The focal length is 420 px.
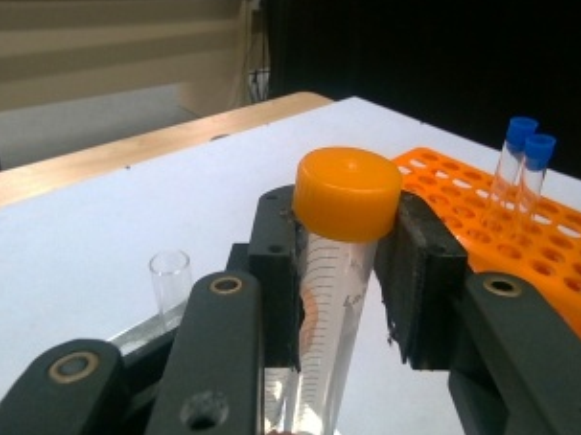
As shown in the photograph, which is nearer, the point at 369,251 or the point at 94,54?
the point at 369,251

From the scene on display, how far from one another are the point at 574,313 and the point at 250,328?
268 millimetres

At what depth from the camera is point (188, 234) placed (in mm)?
347

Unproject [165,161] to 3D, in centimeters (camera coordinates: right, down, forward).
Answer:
(-13.4, -6.0, 44.6)

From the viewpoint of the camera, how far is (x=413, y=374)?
255 mm

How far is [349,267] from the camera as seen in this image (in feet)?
0.309

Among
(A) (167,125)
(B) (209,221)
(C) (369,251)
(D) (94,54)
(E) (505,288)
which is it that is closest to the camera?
(E) (505,288)

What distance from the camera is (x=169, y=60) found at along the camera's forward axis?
64.04 inches

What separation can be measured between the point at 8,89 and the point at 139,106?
35.62 inches

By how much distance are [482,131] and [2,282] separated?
117.4cm

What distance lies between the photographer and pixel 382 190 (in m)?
0.087

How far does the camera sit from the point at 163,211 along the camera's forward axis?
1.218ft

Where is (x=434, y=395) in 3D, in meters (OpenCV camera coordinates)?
(0.085, 0.106, 0.245)

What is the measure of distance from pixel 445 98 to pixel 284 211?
125.0 cm

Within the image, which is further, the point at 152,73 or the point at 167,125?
the point at 167,125

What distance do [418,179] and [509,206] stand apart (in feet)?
0.283

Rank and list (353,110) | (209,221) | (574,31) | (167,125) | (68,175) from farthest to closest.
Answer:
(167,125), (574,31), (353,110), (68,175), (209,221)

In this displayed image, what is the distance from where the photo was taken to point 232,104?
1923 millimetres

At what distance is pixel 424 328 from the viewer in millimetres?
82

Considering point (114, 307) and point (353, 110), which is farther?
point (353, 110)

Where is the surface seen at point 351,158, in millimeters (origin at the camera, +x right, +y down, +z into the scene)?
(14, -14, 97)

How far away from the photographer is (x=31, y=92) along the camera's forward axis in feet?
4.469

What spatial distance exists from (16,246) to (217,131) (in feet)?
0.996
